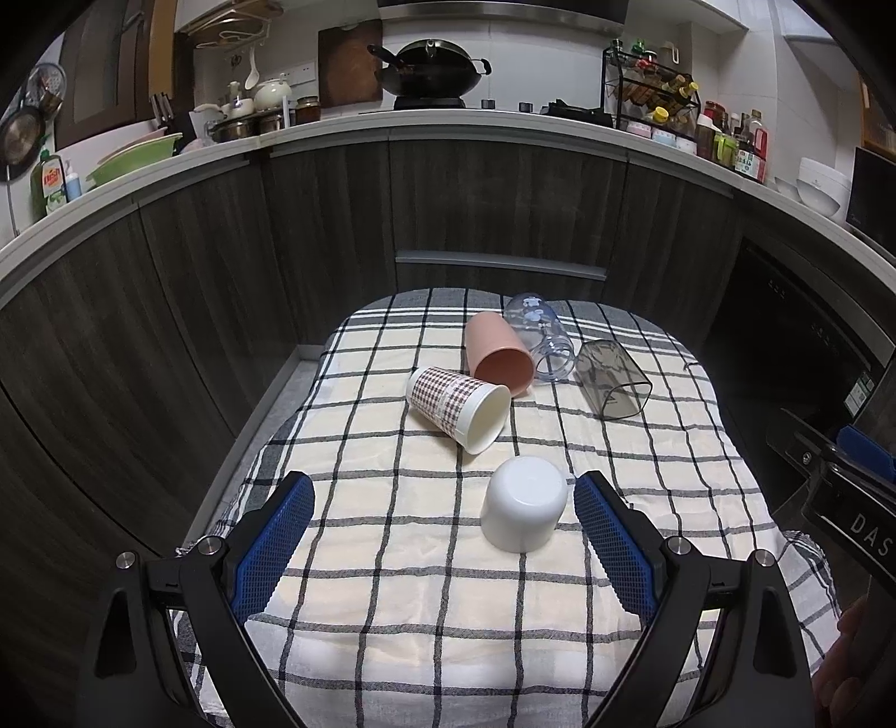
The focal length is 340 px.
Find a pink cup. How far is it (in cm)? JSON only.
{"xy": [486, 335], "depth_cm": 40.1}
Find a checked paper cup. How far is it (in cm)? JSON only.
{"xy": [471, 410], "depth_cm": 31.1}
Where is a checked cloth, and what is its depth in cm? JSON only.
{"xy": [396, 617], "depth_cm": 22.1}
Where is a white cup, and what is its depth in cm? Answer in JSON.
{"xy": [527, 491], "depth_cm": 24.2}
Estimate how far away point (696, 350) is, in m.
0.94
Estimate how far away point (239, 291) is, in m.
0.79
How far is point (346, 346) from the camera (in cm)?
49.0
